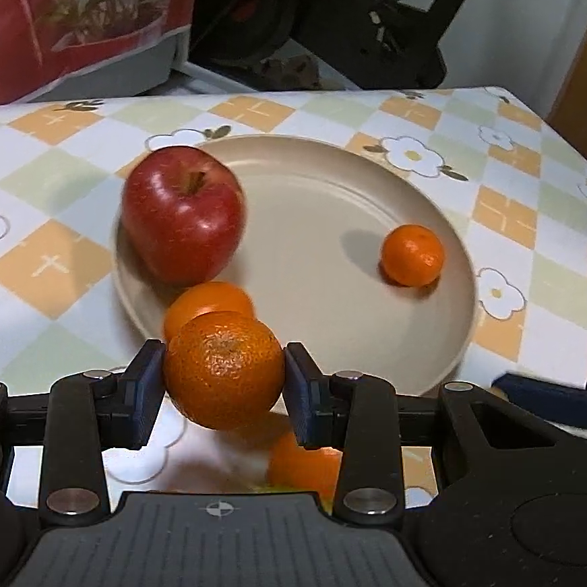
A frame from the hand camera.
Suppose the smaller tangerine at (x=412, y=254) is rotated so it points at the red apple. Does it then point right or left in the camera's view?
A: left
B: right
A: left
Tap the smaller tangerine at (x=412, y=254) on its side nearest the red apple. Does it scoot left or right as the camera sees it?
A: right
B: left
A: right
